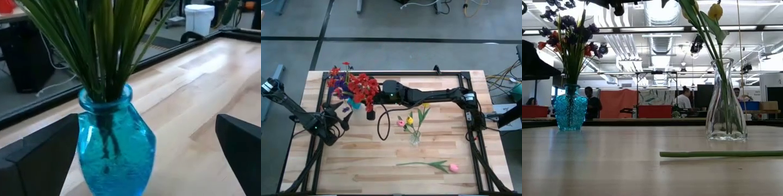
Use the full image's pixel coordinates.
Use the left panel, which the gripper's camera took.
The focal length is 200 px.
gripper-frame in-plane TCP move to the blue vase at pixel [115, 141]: 0.9 inches left; 1.6 inches down
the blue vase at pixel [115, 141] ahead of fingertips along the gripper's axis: 1.5 inches
